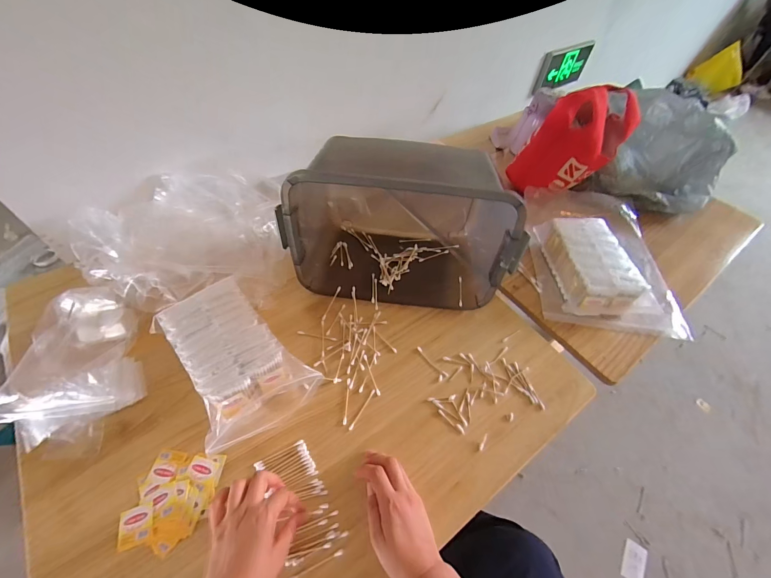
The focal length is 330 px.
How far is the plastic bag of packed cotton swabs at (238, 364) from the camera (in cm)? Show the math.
Endpoints: (203, 288), (271, 428)
Actual span ≈ 24.5 cm
Span in pixels = √((271 - 203)² + (428 - 288)²) = 156 px
Depth = focal length × actual span / span in pixels = 330 × 24.5 / 156 = 51.8 cm
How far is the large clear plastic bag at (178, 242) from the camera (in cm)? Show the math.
Endpoints: (70, 248), (281, 240)
Actual span ≈ 40.8 cm
Span in pixels = √((281 - 70)² + (248 - 240)²) = 211 px
Depth = focal length × actual span / span in pixels = 330 × 40.8 / 211 = 63.8 cm
